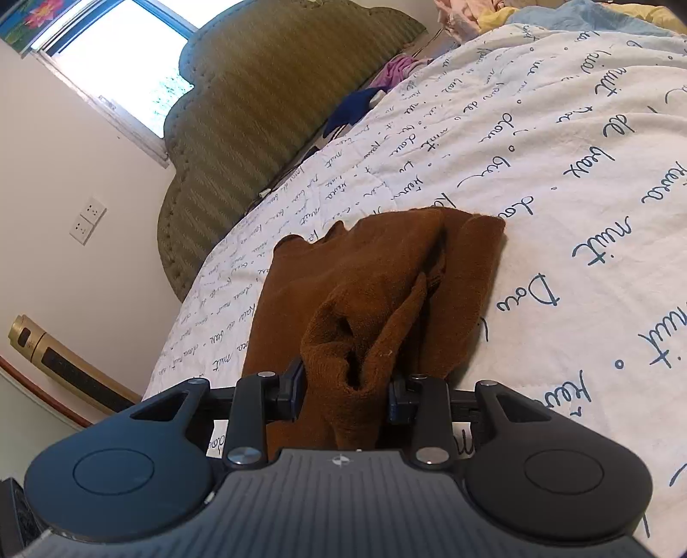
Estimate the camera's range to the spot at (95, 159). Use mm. approximately 931 mm
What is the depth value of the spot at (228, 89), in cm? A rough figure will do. approximately 110 cm
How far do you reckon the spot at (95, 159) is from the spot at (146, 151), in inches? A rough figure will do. approximately 9 in
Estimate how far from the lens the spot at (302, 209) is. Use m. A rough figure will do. approximately 0.55 m
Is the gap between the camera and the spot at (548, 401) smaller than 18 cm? yep
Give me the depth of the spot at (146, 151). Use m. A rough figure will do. approximately 1.04 m
